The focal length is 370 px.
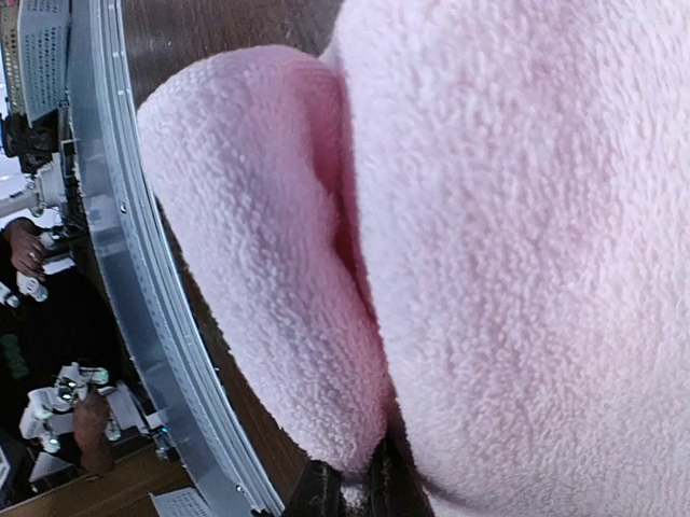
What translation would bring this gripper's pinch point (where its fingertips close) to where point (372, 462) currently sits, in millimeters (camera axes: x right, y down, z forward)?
(3, -9, -20)

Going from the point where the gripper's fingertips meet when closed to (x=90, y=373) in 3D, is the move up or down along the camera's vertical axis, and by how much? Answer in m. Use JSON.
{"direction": "down", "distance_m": 0.237}

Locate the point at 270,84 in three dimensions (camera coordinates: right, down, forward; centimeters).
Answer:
(-1.3, -2.9, 5.6)

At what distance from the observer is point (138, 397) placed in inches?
25.03

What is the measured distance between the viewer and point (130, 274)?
0.345 metres

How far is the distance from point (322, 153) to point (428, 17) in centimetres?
2.9

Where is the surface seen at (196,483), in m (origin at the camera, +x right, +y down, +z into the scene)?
(-0.322, 0.475, 0.618)

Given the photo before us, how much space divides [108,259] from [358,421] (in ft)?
1.777

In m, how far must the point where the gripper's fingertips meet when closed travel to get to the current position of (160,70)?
0.210

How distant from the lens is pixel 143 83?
0.195m

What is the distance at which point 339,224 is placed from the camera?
6.4cm

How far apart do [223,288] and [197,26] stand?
0.444 feet

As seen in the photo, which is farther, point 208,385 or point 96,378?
point 96,378

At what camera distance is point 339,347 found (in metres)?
0.064

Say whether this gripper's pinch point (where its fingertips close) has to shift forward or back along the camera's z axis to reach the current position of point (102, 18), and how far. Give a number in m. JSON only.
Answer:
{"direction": "forward", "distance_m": 0.165}

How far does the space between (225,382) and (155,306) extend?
12.0cm

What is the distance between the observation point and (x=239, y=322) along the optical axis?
6.4 centimetres

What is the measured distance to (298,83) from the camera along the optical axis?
5.8 centimetres

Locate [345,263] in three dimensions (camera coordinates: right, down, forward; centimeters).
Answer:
(-0.1, 0.1, 6.5)

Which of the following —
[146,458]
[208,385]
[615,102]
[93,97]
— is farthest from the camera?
[146,458]

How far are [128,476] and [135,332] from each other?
2.502 meters

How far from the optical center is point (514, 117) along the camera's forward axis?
0.042m

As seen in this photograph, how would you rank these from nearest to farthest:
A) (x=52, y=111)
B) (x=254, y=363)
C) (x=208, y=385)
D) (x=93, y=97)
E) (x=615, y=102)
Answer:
(x=615, y=102) < (x=254, y=363) < (x=208, y=385) < (x=93, y=97) < (x=52, y=111)

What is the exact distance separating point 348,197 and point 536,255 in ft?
0.105

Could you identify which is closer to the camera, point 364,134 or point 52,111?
point 364,134

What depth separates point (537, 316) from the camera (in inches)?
1.91
